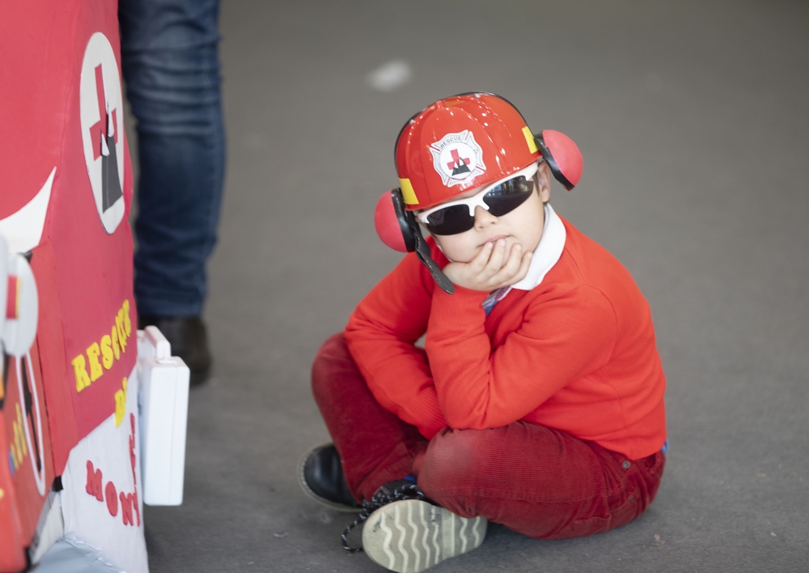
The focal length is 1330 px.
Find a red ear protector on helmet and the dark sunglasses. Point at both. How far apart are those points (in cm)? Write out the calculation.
Red ear protector on helmet: pixel (405, 234), depth ≈ 170.3 cm
Dark sunglasses: pixel (484, 199), depth ≈ 165.3 cm
Difference in the image plane ≈ 10.5 cm
Depth difference = 170.3 − 165.3 = 5.0 cm
Straight-line distance = √(difference in the image plane² + depth difference²) = √(10.5² + 5.0²) = 11.6 cm
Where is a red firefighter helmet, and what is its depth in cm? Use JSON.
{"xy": [460, 147], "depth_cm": 164.3}
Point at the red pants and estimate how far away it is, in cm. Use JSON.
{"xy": [482, 462], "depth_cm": 168.1}
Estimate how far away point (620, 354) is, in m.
1.73
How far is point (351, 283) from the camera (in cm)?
268.2
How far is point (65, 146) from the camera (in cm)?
145.7
